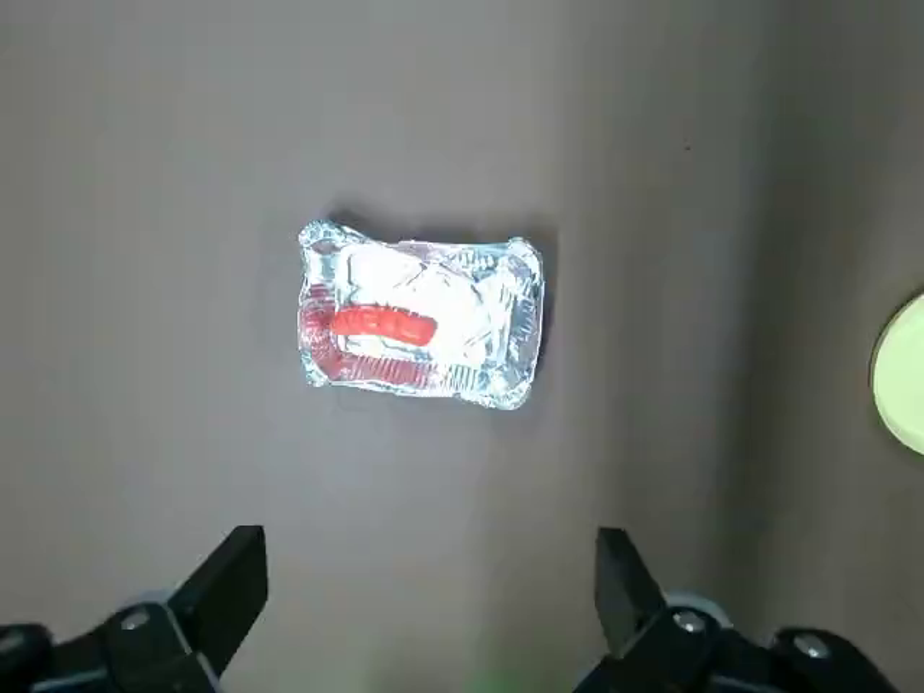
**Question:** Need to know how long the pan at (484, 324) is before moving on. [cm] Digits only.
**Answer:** 22.7

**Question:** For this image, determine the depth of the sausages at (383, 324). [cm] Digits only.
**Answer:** 54.5

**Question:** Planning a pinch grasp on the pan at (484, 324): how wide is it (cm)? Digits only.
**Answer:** 14.5

